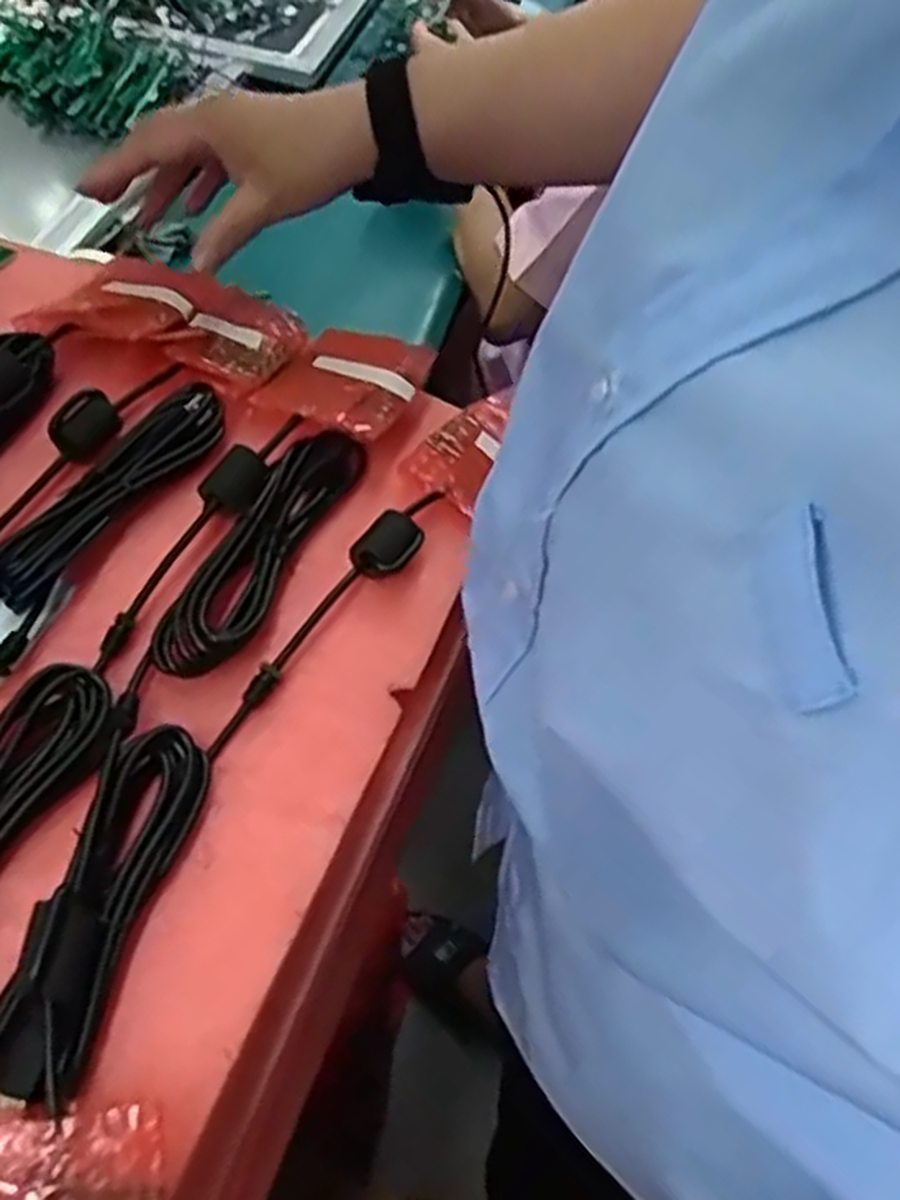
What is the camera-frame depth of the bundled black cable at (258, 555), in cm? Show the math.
Edge pixels: (349, 435), (172, 675)
Real size parallel to the image plane: about 13.8 cm
Size in pixels = sqrt((349 - 172)^2 + (675 - 435)^2) = 298 px
Focal length: about 950 px
Distance from the camera = focal length * real size / size in pixels = 950 * 13.8 / 298 = 44.0 cm
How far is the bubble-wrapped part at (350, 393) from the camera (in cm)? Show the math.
Edge pixels: (249, 401), (430, 355)
Real size parallel to the image plane: about 10.0 cm
Size in pixels = sqrt((430 - 249)^2 + (401 - 355)^2) = 187 px
Distance from the camera = focal length * real size / size in pixels = 950 * 10.0 / 187 = 50.8 cm
